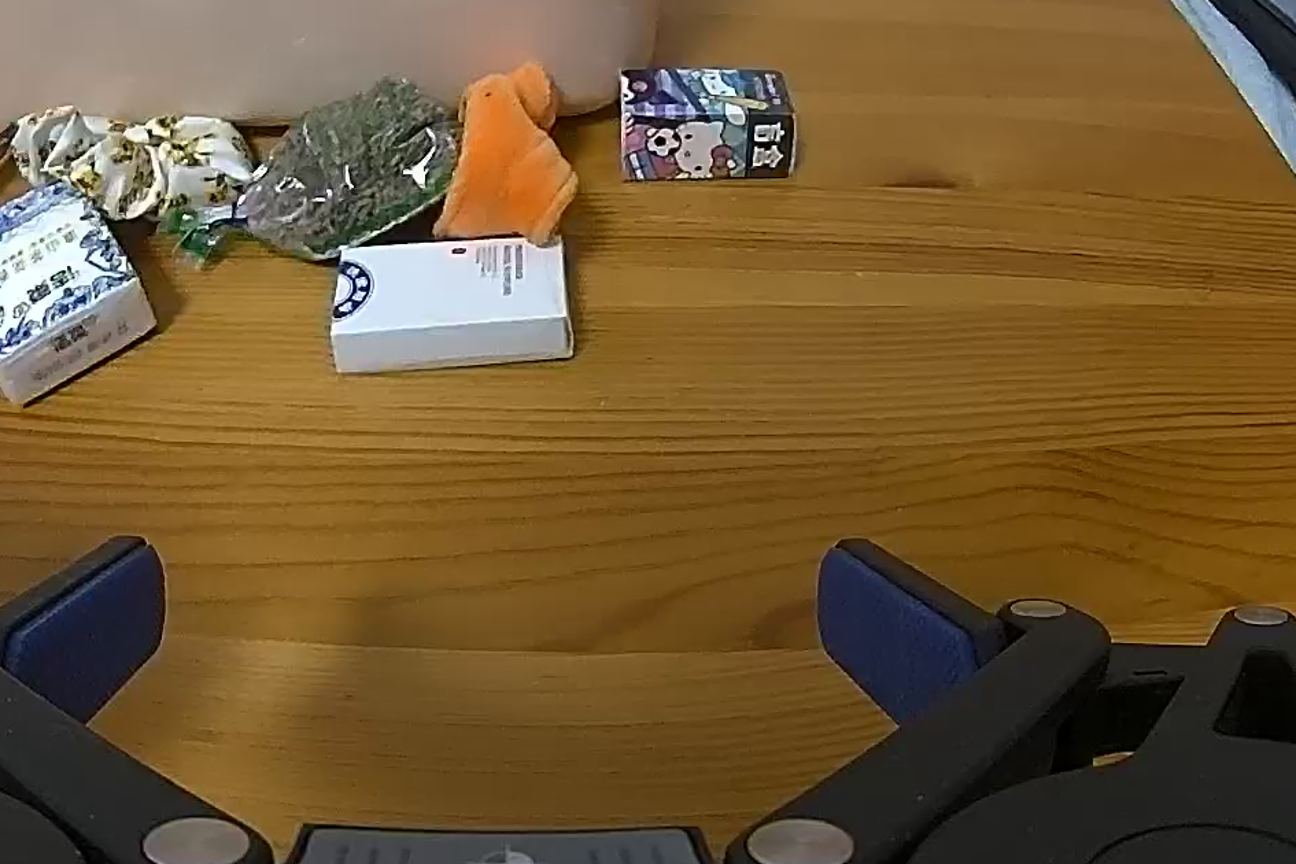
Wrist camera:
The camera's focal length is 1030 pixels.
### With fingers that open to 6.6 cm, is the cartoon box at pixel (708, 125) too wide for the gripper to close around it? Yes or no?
No.

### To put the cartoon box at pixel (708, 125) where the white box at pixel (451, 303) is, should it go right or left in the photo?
Left.

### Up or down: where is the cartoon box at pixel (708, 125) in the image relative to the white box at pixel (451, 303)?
Up.

